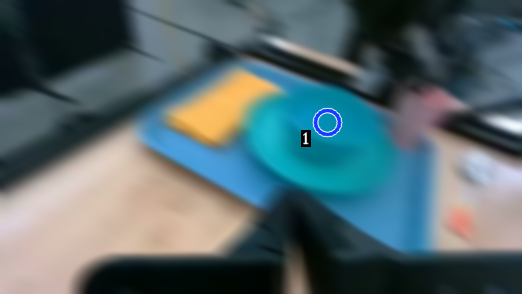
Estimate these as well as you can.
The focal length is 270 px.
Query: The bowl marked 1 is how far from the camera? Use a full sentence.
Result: The camera's distance to the bowl marked 1 comes out to 45.6 centimetres.
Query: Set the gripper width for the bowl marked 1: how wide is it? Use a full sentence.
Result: To fit around the bowl marked 1, the fingers should spread 14.3 centimetres.
